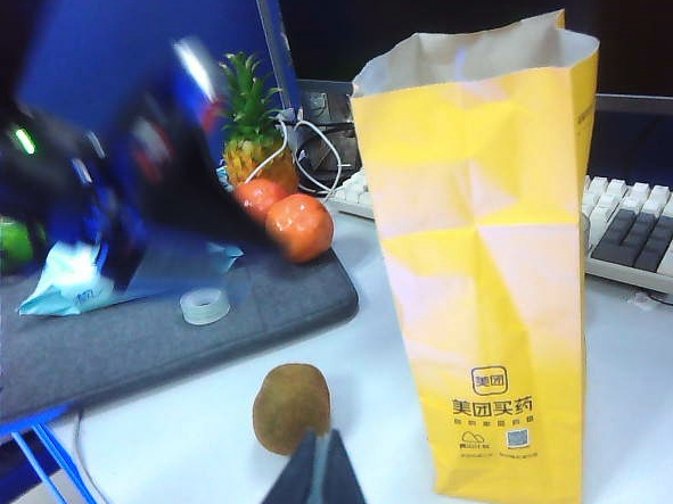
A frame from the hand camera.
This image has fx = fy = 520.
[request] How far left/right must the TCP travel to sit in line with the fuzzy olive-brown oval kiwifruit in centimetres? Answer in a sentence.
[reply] Lining my fingers up with the fuzzy olive-brown oval kiwifruit takes a sideways move of 5.5 centimetres to the left.
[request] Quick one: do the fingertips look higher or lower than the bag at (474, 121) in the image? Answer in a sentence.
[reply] In the image, the fingertips appear lower than the bag at (474, 121).
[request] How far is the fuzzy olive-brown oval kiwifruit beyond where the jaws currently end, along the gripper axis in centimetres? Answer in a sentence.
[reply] The forward distance from the fingertips along the approach axis to the fuzzy olive-brown oval kiwifruit is 20.6 centimetres.
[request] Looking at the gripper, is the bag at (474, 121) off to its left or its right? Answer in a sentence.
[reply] To center on the bag at (474, 121), the arm must translate right.
